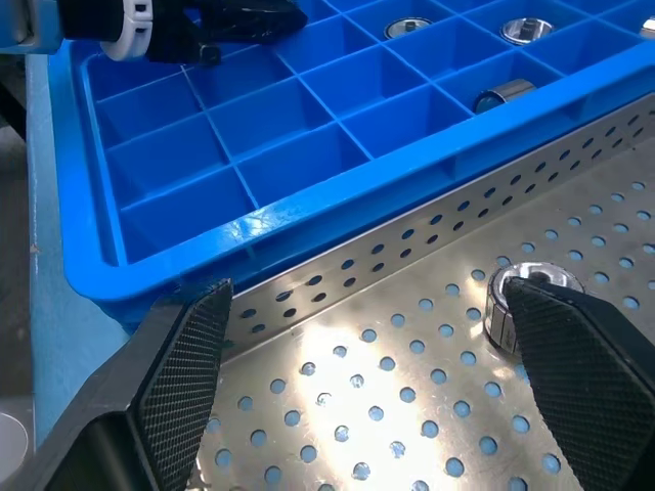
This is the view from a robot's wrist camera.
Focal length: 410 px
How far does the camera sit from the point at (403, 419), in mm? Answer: 159 mm
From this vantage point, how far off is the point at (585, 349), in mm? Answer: 72 mm
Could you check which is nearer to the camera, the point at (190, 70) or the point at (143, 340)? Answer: The point at (143, 340)
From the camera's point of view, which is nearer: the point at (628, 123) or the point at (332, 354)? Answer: The point at (332, 354)
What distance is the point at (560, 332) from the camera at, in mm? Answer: 79 mm
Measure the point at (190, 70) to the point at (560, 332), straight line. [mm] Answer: 256 mm
